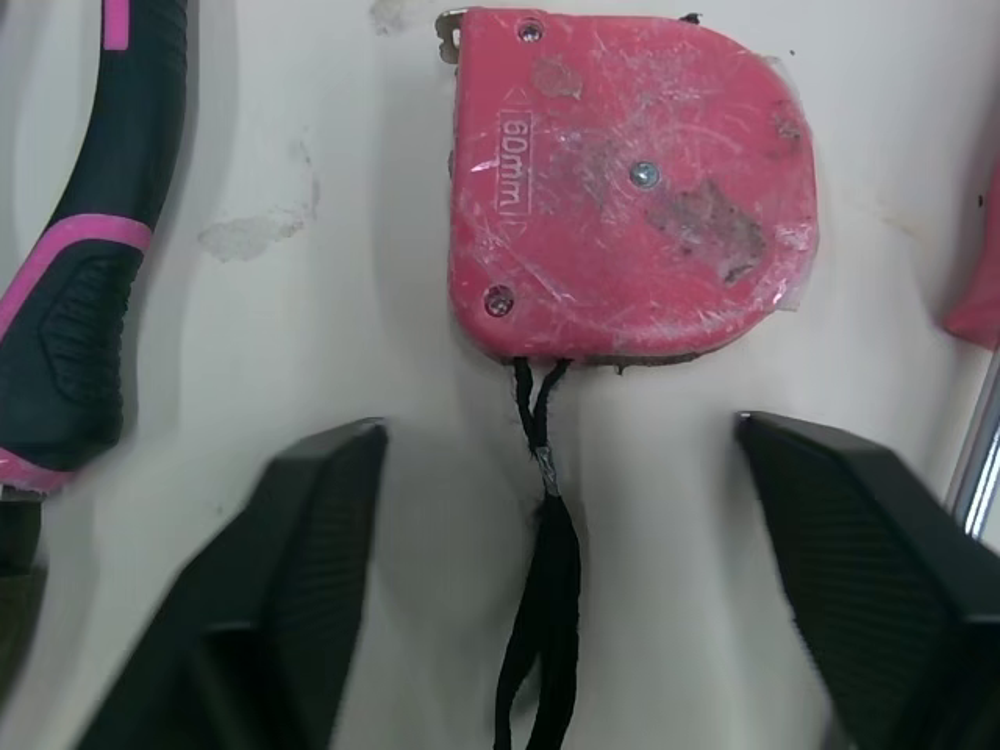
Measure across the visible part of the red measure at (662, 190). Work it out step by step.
True span ≈ 5.9 cm
Endpoints: (450, 181), (816, 197)
Span in pixels = √((816 - 450)² + (197 - 181)²) = 366 px
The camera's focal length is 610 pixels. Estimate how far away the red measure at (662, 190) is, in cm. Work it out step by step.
Distance = focal length × true span / span in pixels = 610 × 5.9 / 366 = 9.8 cm
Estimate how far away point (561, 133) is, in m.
0.096
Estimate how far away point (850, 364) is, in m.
0.107
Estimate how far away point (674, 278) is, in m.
0.093
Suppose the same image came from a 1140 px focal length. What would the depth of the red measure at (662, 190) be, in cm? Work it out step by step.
Distance = focal length × true span / span in pixels = 1140 × 5.9 / 366 = 18.4 cm
